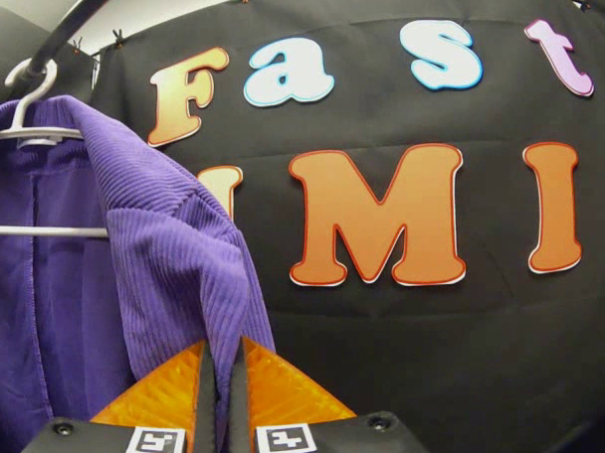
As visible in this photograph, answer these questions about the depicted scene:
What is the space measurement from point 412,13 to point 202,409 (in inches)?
39.45

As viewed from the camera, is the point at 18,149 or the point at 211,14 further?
the point at 211,14

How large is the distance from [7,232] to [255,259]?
0.575 meters

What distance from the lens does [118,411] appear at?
7.0 centimetres

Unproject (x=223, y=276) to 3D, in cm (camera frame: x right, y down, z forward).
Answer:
(-3.2, 2.4, 13.0)

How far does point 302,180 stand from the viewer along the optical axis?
711mm

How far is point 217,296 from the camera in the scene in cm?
12.5

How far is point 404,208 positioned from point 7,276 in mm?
664

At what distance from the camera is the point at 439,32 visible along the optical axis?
2.121 ft

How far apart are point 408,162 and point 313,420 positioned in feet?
2.135

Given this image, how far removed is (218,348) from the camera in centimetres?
11.4

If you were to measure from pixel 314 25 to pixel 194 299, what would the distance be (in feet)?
3.022

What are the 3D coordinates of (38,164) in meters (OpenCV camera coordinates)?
(-0.229, -0.061, 0.204)

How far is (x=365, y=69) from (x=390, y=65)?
0.067m

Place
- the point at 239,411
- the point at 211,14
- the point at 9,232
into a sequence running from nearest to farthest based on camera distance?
the point at 239,411, the point at 9,232, the point at 211,14

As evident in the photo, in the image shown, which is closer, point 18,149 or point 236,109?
point 18,149

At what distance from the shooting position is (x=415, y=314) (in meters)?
0.625

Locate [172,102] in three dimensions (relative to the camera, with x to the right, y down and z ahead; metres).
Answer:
(-0.377, -0.428, 0.836)

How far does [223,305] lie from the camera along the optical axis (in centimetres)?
12.4

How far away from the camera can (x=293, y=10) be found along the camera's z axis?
0.769 meters

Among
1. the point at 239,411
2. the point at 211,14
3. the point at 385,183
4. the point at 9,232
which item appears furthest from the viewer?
the point at 211,14

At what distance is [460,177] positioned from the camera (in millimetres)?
624

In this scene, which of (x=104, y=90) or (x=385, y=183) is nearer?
(x=385, y=183)
